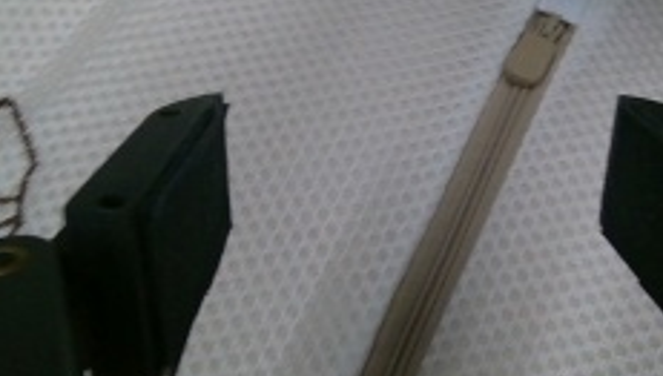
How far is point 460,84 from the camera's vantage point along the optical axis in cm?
16.9

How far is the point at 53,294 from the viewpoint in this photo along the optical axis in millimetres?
67

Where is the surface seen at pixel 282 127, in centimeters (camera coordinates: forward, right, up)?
(16.7, -1.3, 1.6)

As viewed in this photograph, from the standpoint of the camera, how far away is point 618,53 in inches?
6.74

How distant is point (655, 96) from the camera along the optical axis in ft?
0.548

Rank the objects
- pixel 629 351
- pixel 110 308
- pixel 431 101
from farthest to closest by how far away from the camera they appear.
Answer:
1. pixel 431 101
2. pixel 629 351
3. pixel 110 308

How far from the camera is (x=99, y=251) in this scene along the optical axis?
0.241 ft

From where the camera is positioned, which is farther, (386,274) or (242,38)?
(242,38)

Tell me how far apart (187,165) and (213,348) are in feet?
0.251

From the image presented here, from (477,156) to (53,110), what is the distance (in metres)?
0.113

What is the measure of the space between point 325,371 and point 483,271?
4.5 centimetres

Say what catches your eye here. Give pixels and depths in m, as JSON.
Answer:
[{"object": "slider", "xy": [538, 53], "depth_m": 0.171}]

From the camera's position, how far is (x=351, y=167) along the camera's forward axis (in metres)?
0.163

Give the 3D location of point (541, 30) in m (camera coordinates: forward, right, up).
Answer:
(0.174, 0.061, 0.046)

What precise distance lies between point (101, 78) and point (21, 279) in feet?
0.373

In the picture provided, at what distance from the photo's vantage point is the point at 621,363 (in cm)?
14.6

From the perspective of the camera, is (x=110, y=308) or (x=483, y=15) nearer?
(x=110, y=308)

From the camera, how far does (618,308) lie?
150 millimetres
